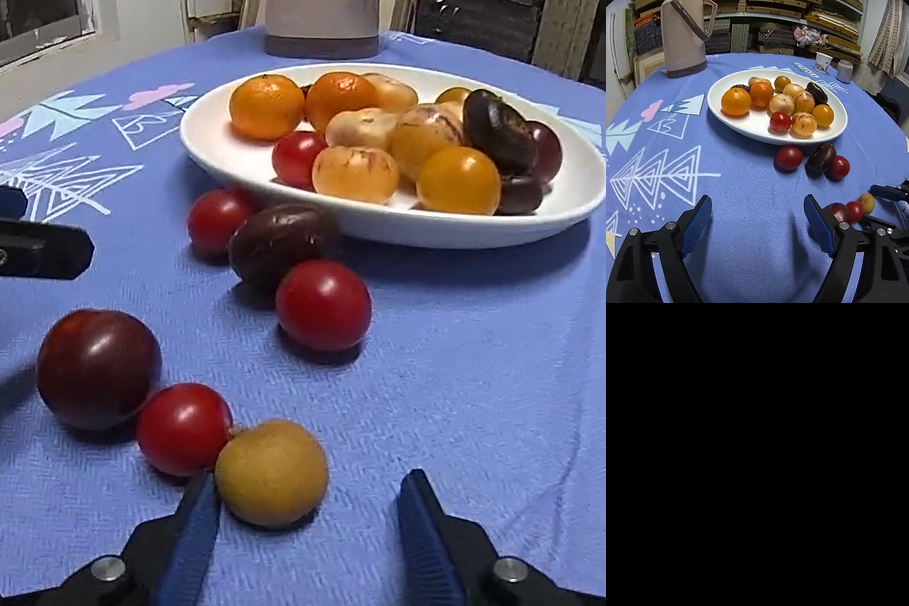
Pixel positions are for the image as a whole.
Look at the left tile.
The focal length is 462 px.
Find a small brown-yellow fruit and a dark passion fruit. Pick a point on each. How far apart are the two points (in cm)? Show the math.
Small brown-yellow fruit: pixel (270, 482), depth ≈ 10.9 cm
Dark passion fruit: pixel (284, 241), depth ≈ 15.5 cm
Difference in the image plane ≈ 7.2 cm
Depth difference = 15.5 - 10.9 = 4.6 cm
Straight-line distance = sqrt(difference in the image plane^2 + depth difference^2) = sqrt(7.2^2 + 4.6^2) = 8.5 cm
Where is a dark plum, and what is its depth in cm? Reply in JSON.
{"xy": [99, 369], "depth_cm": 12.2}
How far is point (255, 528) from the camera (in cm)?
12.1
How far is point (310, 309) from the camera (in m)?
0.147
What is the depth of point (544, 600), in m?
0.065
